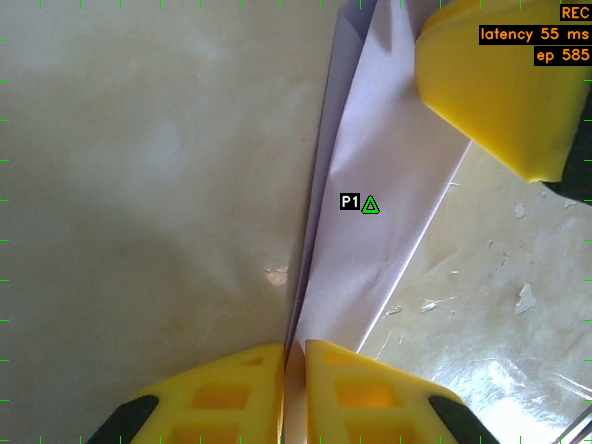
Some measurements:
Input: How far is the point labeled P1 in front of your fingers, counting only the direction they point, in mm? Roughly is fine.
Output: 21 millimetres.
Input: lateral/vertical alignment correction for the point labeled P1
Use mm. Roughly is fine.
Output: 20 millimetres right; 34 millimetres up.
